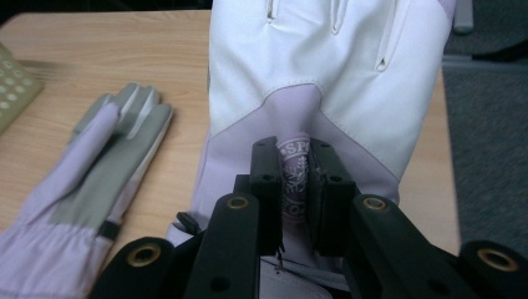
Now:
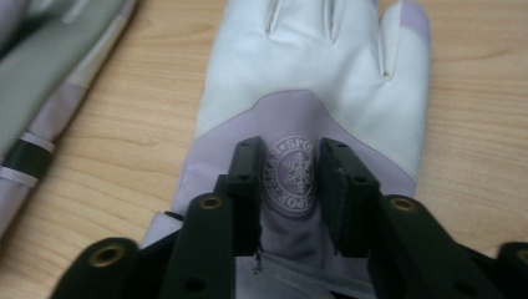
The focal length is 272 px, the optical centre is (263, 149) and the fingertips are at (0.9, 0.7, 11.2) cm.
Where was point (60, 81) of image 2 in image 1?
[127, 180]
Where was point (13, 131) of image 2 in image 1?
[103, 215]
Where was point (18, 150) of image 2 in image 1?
[104, 227]
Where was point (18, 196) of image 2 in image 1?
[103, 254]
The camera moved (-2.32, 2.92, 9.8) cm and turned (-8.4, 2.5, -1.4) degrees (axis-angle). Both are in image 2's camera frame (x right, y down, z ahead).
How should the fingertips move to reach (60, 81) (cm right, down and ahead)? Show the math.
In image 1: (127, 180)
Lens distortion: small
Corrected for the turn = (127, 180) rotated by (8.4, -2.5, 1.4) degrees = (112, 137)
Disparity in y = 137 - 81 = 56 px
Pixels from centre = 137 - 149 = -12 px
Depth = (focal length * move down - pixels from centre * move ahead) / disparity = (272 * 2.92 - (-12) * 9.8) / 56 = (794.24 - (-117.6)) / 56 = 911.84 / 56 = 16.3 cm
Right of the camera = (x - centre x) * depth / focal length = (60 - 263) * 16.3 / 272 = -12.2 cm
Down from the camera = (y - centre y) * depth / focal length = (81 - 149) * 16.3 / 272 = -4.1 cm
From the fingertips = (right, down, depth) - fingertips = (-12.2, -4.1, 16.3) - (0.9, 0.7, 11.2) = (-13.1, -4.8, 5.1) cm
Is that point where the fingertips would close? no
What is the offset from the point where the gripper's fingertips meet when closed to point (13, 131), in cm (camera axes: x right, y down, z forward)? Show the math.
In image 1: (103, 215)
Lens distortion: small
Corrected for the turn = (103, 215) rotated by (8.4, -2.5, 1.4) degrees = (90, 171)
Disparity in x = 90 - 13 = 77 px
Pixels from centre = 90 - 263 = -173 px
Depth = (focal length * move right - pixels from centre * move ahead) / disparity = (272 * (-2.32) - (-173) * 9.8) / 77 = (-631.04 - (-1695.4)) / 77 = 1064.36 / 77 = 13.8 cm
Right of the camera = (x - centre x) * depth / focal length = (13 - 263) * 13.8 / 272 = -12.7 cm
Down from the camera = (y - centre y) * depth / focal length = (131 - 149) * 13.8 / 272 = -0.9 cm
From the fingertips = (right, down, depth) - fingertips = (-12.7, -0.9, 13.8) - (0.9, 0.7, 11.2) = (-13.6, -1.6, 2.6) cm
Is that point where the fingertips would close? no
